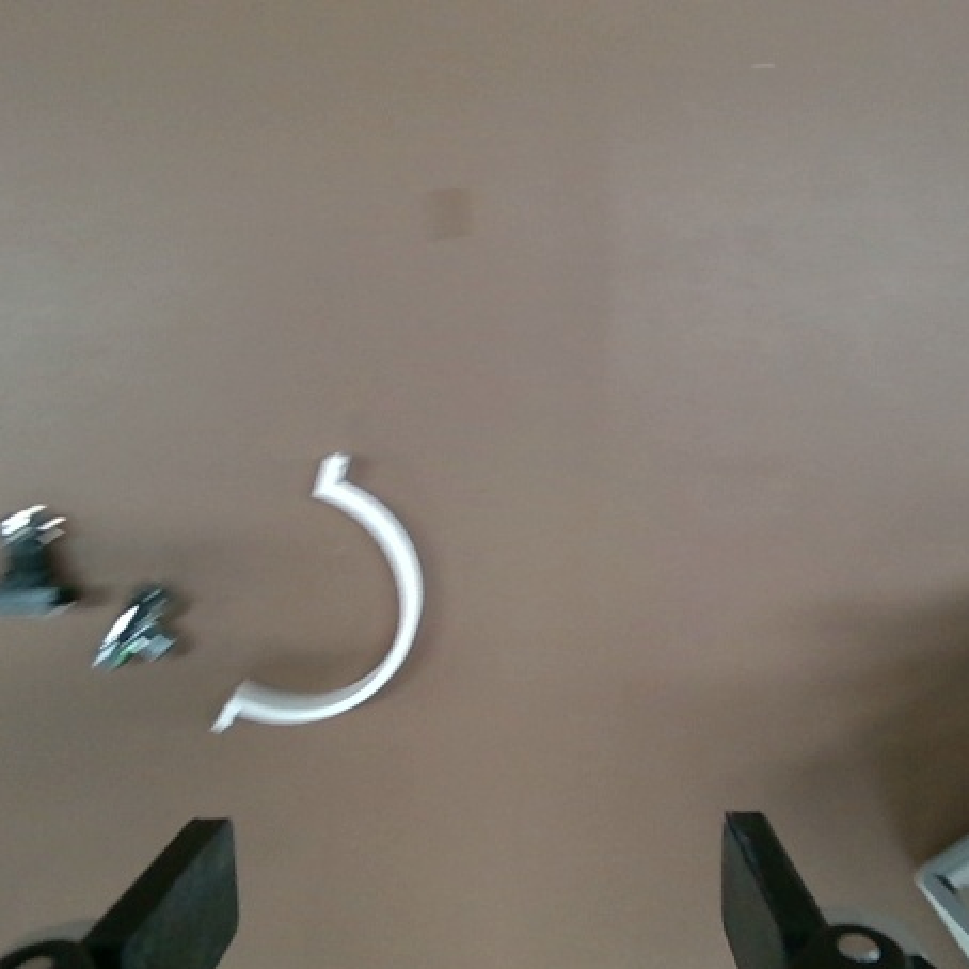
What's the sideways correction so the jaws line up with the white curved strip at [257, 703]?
left: 17.5cm
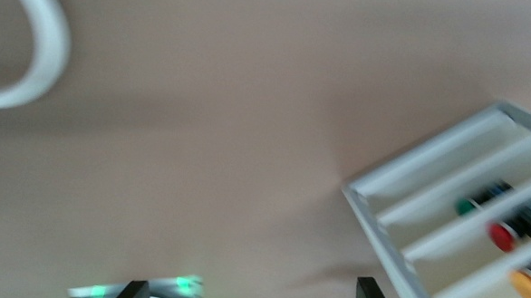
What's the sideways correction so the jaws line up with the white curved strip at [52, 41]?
left: 21.5cm
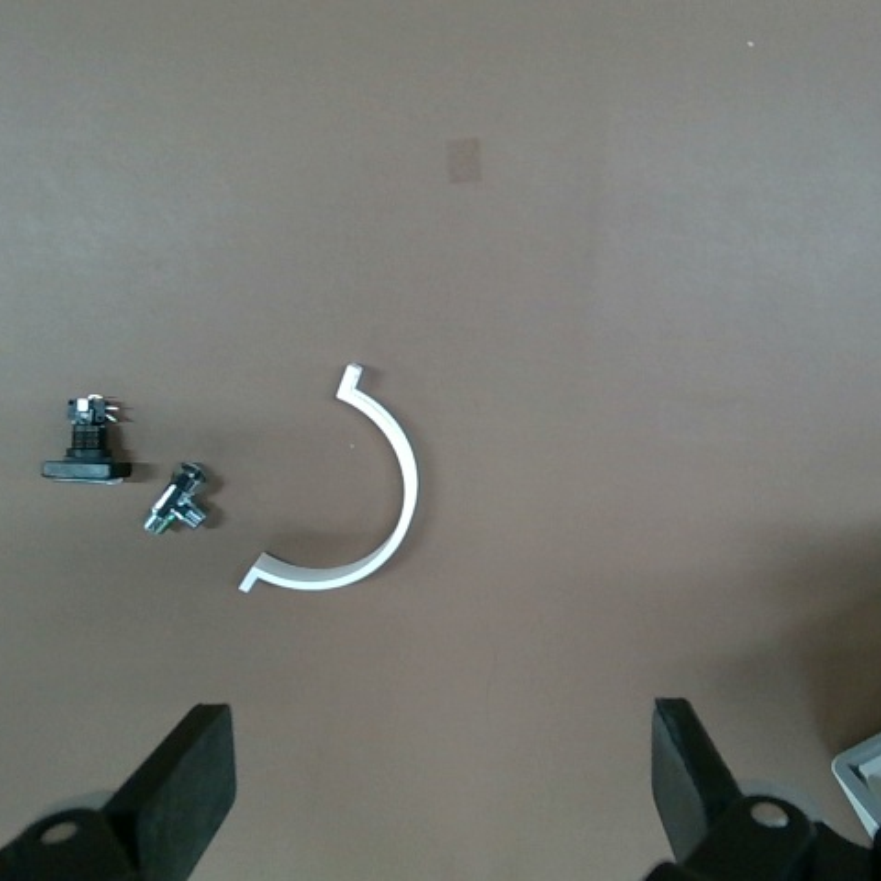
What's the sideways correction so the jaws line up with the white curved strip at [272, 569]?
left: 16.2cm
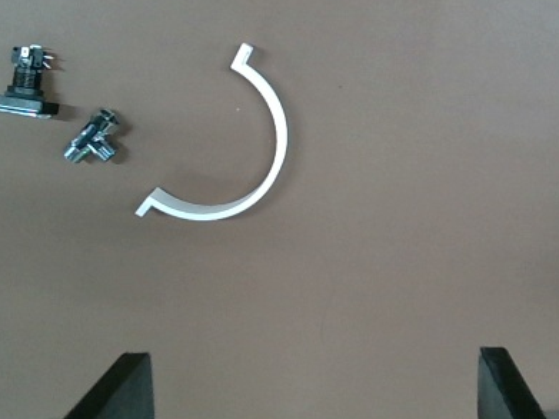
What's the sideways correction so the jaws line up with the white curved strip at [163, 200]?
left: 17.5cm
